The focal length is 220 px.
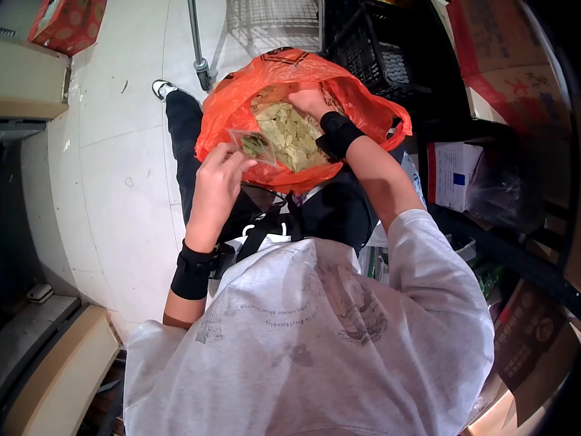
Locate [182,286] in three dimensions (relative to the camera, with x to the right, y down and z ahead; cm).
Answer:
(-18.2, 11.8, 33.6)

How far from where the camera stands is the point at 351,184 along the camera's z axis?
1.734 ft

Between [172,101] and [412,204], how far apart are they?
36.96 inches

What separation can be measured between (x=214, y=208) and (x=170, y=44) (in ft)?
3.605

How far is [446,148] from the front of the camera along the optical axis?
81.7 centimetres

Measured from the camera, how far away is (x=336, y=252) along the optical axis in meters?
0.433

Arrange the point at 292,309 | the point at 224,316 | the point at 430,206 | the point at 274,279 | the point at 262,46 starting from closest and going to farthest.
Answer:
the point at 224,316 → the point at 292,309 → the point at 274,279 → the point at 262,46 → the point at 430,206

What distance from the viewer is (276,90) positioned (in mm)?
556

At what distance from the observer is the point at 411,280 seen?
0.230 m

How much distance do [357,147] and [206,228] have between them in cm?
29.9

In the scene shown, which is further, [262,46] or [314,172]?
[262,46]

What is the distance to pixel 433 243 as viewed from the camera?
23.8 centimetres

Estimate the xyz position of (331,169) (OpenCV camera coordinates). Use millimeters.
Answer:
(101, -117, 535)

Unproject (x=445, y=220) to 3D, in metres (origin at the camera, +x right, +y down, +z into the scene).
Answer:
(0.800, 0.012, 0.945)

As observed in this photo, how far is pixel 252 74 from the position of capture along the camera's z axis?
44.4 cm

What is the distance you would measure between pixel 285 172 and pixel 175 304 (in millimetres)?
419

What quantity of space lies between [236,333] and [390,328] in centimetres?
18.2

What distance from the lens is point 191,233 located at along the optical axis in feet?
1.090

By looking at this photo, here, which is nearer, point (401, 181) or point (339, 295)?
point (339, 295)

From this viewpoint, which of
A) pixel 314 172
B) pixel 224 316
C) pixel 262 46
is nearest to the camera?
pixel 224 316

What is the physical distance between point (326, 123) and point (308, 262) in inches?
11.10

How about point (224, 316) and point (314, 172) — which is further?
point (314, 172)

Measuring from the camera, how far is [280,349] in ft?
0.777
